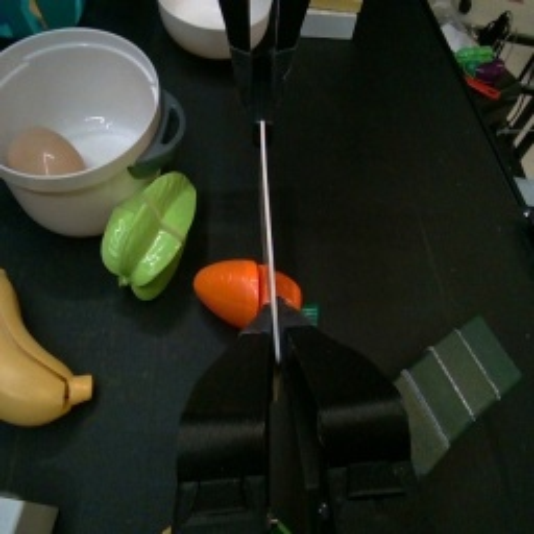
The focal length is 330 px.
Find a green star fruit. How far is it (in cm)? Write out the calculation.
Location: (142, 230)
Edge pixels: (110, 216), (184, 246)
Apparent size = sqrt((184 - 110)^2 + (246 - 216)^2) = 80 px
Real size: about 4.8 cm
Distance from the camera = focal length * real size / apparent size = 330 * 4.8 / 80 = 19.8 cm
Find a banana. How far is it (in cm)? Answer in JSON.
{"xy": [32, 376], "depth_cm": 17.4}
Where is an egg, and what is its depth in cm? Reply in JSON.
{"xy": [51, 153], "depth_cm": 21.8}
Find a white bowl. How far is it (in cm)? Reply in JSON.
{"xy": [199, 34], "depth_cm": 32.1}
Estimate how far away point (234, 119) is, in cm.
31.4
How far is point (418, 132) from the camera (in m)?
0.346
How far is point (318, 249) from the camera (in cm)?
26.5
